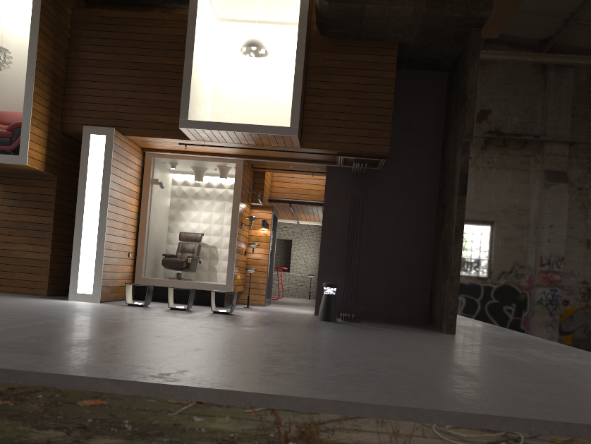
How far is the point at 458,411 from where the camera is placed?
12.6 ft

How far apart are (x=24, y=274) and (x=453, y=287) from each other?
25.4ft

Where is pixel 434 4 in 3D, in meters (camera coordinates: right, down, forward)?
(2.17, -3.37, 10.03)

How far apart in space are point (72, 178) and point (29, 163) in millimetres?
1777

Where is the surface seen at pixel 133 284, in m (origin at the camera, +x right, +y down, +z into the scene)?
(-2.81, 1.08, 10.77)

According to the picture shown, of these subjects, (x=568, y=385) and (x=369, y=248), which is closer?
(x=568, y=385)

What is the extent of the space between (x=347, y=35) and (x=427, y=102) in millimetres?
2397

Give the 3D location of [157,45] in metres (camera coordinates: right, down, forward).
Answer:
(-2.52, -3.22, 11.70)

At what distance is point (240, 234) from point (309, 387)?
9.07 metres

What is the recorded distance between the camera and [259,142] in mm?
11199

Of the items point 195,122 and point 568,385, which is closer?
point 568,385

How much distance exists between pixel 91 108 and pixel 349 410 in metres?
9.40

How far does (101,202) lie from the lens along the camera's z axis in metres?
11.0

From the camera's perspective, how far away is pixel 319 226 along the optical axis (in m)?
22.1

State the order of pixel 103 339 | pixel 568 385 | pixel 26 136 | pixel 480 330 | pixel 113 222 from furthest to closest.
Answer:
1. pixel 480 330
2. pixel 113 222
3. pixel 26 136
4. pixel 103 339
5. pixel 568 385

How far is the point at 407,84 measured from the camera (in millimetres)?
12812

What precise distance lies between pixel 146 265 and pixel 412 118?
20.3 ft

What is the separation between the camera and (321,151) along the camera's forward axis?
11.5 meters

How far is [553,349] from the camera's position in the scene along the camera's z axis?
9.02m

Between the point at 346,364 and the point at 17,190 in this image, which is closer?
the point at 346,364

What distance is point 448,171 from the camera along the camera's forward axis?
11.6m

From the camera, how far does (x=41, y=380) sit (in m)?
3.99

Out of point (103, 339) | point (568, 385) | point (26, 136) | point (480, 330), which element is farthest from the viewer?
point (480, 330)
